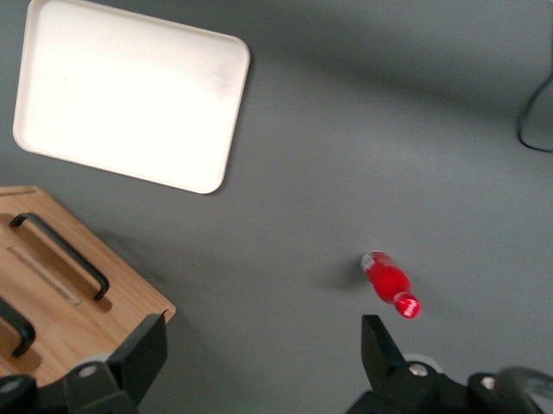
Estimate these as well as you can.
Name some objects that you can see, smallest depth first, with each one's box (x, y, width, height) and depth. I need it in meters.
wooden box: [0, 186, 175, 200], 0.435 m
red bottle: [361, 251, 61, 67], 0.457 m
white rectangular tray: [13, 0, 237, 193], 0.572 m

